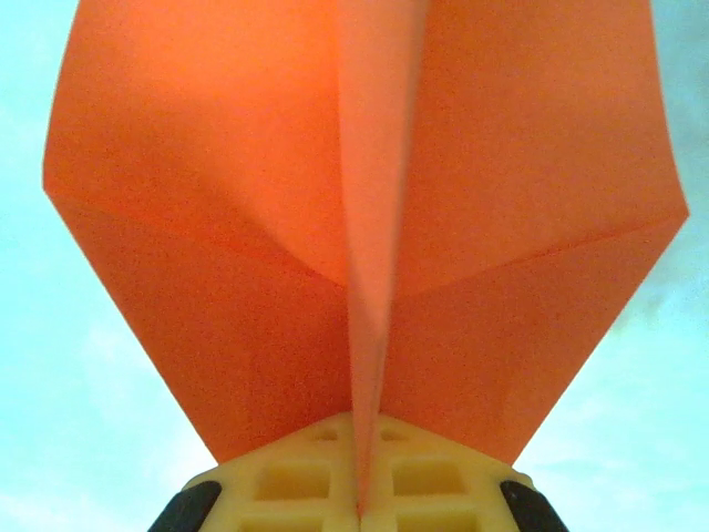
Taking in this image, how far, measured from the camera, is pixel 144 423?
0.163m

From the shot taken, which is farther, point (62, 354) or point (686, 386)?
point (62, 354)

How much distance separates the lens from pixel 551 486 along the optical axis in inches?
5.77

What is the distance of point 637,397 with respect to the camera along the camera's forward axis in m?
0.139

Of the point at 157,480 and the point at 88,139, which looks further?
the point at 157,480

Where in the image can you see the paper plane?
(366,221)

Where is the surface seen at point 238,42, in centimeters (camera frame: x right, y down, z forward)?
(-3.3, -6.6, 12.5)

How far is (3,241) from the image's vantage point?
161mm

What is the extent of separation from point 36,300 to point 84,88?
86mm

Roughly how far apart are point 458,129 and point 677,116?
0.218ft

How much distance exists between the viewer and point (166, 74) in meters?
0.124

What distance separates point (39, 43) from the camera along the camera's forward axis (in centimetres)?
15.0

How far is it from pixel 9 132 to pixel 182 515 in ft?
0.538

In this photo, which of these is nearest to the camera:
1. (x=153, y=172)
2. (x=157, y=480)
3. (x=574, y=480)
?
(x=153, y=172)

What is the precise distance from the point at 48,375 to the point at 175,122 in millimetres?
114

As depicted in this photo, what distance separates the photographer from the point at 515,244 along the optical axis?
12.3 centimetres

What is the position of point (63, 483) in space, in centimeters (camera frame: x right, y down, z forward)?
(-11.6, 8.5, 17.1)

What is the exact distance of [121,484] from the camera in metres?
0.168
